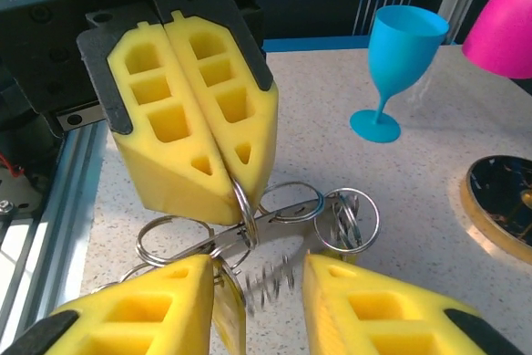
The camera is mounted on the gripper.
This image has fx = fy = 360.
Q1. Measure the sideways offset of the blue goblet from the jaws.
A1. It's 17.7 centimeters right.

